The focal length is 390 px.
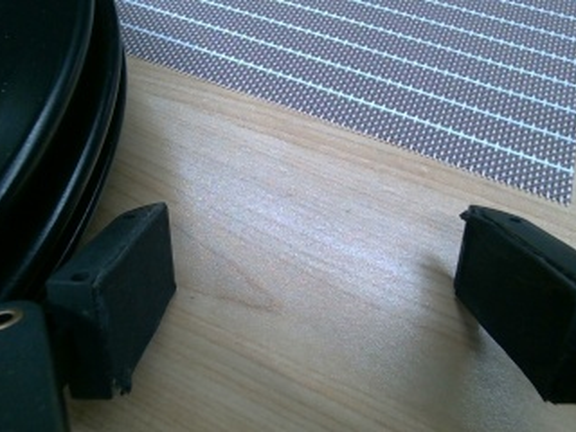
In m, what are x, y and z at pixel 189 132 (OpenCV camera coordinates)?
(-0.032, -0.027, 0.127)

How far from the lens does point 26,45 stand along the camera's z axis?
94 mm

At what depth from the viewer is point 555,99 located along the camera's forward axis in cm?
13.3

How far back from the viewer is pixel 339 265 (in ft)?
0.348

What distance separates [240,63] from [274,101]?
0.022 metres

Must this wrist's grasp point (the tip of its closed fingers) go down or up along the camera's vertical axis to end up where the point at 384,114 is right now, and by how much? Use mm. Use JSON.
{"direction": "up", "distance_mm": 40}

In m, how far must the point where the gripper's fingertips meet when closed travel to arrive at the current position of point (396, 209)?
0.026

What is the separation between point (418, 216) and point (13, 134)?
0.354ft

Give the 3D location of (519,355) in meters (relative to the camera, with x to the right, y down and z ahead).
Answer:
(0.042, 0.026, 0.072)

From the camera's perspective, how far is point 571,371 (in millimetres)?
63

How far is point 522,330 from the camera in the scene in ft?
0.232

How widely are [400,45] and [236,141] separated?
7.3cm

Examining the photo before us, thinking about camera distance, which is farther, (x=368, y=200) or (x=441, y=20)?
(x=441, y=20)

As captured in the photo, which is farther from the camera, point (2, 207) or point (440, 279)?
point (440, 279)

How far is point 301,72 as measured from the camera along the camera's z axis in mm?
139

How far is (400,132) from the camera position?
127 mm

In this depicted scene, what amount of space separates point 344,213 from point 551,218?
60 mm

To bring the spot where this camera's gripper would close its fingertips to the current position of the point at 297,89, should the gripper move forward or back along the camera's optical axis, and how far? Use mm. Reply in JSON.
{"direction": "forward", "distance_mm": 23}

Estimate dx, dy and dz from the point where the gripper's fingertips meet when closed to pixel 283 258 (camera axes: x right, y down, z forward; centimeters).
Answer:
(-0.8, 0.5, -0.6)

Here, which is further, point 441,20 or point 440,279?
point 441,20

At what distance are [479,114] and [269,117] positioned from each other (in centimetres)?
7.0

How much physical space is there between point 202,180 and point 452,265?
0.075 m

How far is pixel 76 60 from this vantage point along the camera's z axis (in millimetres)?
81

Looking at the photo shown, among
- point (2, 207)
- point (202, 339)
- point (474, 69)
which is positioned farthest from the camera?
point (474, 69)

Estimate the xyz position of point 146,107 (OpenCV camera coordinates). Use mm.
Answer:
(-48, -37, 131)

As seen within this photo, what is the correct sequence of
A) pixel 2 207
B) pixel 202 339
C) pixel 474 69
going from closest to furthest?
pixel 2 207 < pixel 202 339 < pixel 474 69

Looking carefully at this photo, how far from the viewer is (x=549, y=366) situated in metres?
0.065
